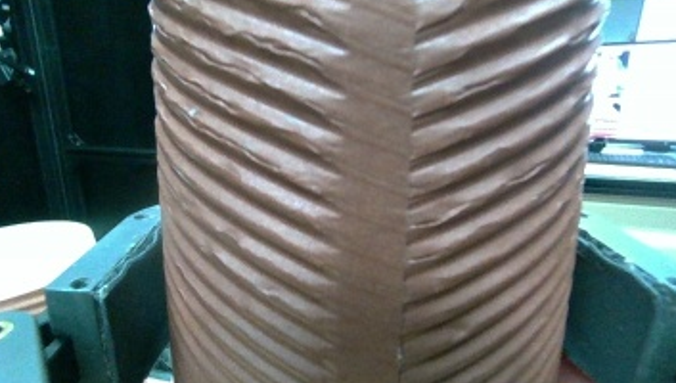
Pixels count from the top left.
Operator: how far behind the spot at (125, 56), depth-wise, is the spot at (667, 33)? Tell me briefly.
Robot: By about 0.28m.
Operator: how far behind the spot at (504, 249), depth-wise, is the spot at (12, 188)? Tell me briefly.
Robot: By about 1.11m.
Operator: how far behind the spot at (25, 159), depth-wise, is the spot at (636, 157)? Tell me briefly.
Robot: By about 0.23m.
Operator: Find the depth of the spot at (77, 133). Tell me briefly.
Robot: About 1.27m.
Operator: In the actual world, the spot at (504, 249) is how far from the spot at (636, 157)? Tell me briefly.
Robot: ~1.69m
